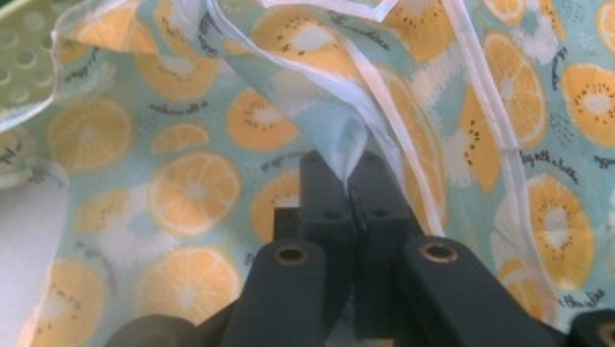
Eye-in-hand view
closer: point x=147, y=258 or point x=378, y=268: point x=378, y=268
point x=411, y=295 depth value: 7.0 cm
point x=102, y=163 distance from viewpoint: 23.0 cm
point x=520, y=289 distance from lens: 19.1 cm
